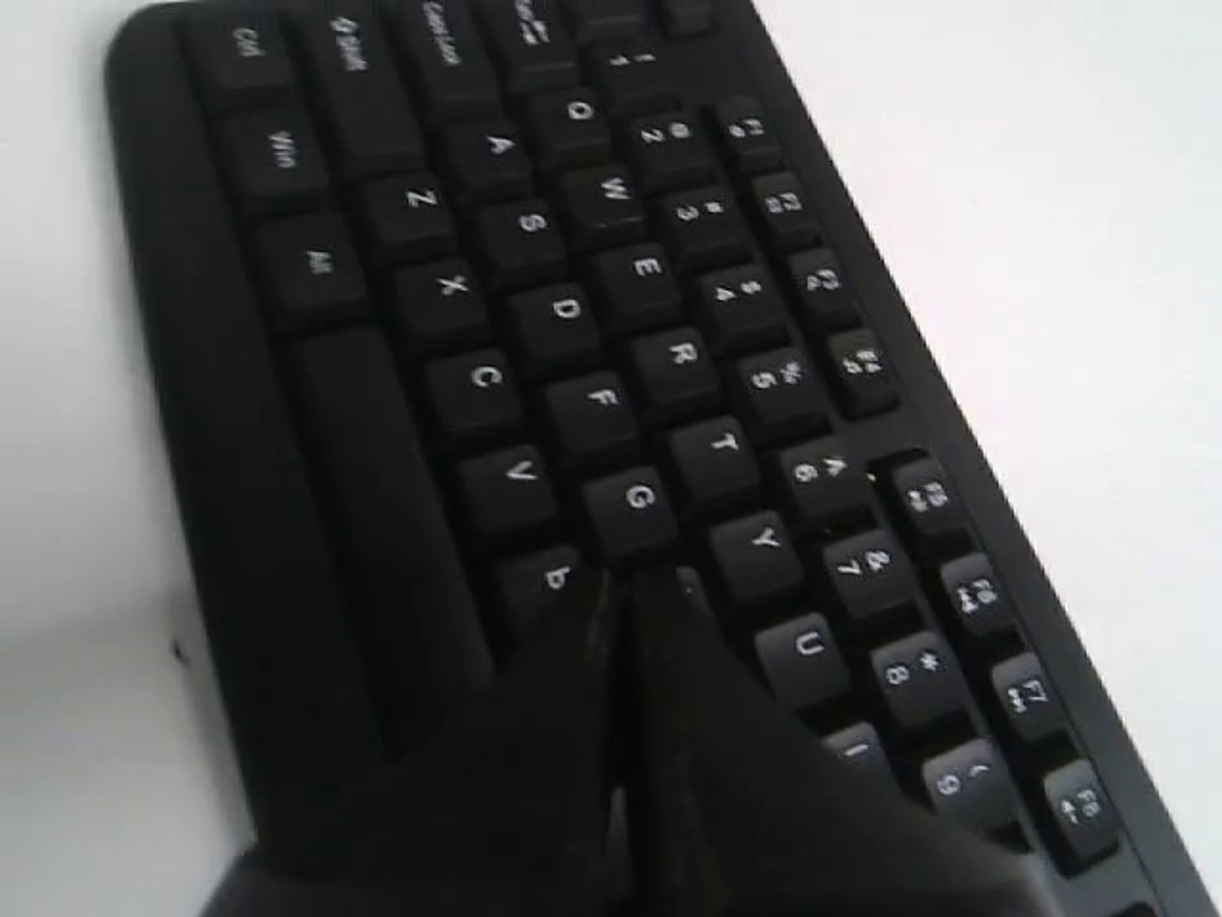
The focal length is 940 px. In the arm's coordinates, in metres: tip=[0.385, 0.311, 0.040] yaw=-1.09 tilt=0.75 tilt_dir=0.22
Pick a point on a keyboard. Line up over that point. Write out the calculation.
Keyboard: at (520, 300)
Going straight down, the gripper lands at: (563, 701)
Offset right in the image: about -0.010 m
Offset up in the image: about 0.072 m
Image right, in the arm's axes = (cos(yaw), sin(yaw)) = (cos(-1.09), sin(-1.09)) = (0.462, -0.887)
Image up, in the arm's axes = (-sin(yaw), cos(yaw)) = (0.887, 0.462)
Move = offset right * image right + offset up * image up = -0.010 * (0.462, -0.887) + 0.072 * (0.887, 0.462) = (0.059, 0.042) m
Target = tip + move = (0.385, 0.311) + (0.059, 0.042) = (0.444, 0.353) m
Length of the move = sqrt(0.059^2 + 0.042^2) = 0.072 m
Lined up before moving (within 0.02 m)? 0.072 >= 0.02, so no
